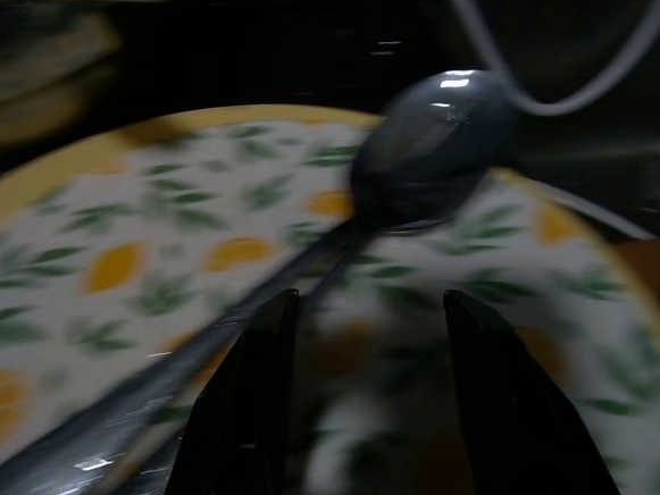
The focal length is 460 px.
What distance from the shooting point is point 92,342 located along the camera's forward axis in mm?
124

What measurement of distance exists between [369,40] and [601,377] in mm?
208

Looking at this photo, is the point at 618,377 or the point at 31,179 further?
the point at 31,179

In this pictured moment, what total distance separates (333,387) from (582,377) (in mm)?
65

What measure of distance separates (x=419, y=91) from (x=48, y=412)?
0.135 meters

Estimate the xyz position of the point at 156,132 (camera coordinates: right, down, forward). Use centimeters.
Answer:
(-6.3, -4.2, 16.5)

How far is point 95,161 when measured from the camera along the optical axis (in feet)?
0.521

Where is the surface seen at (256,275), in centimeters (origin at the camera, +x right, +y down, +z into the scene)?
(-2.2, 0.8, 13.5)

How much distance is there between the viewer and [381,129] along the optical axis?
14.3 cm

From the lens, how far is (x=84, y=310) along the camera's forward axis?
0.130 metres

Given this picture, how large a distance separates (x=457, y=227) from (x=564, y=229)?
34 mm

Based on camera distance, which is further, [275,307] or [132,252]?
[132,252]

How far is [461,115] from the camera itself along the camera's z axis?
5.29 inches

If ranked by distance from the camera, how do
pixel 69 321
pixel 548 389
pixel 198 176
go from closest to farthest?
pixel 548 389, pixel 69 321, pixel 198 176

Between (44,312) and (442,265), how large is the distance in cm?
11.7

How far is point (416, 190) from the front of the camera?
0.445 feet

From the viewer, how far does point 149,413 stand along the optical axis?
0.108 metres

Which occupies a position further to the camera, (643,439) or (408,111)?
(408,111)

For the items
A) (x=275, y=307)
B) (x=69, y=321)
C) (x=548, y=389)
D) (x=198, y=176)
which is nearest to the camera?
(x=548, y=389)

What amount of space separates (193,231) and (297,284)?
38 millimetres

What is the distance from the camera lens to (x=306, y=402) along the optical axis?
0.113m

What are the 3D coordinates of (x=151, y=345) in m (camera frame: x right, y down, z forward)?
(-0.048, 0.026, 0.122)

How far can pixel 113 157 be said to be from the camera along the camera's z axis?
0.160m
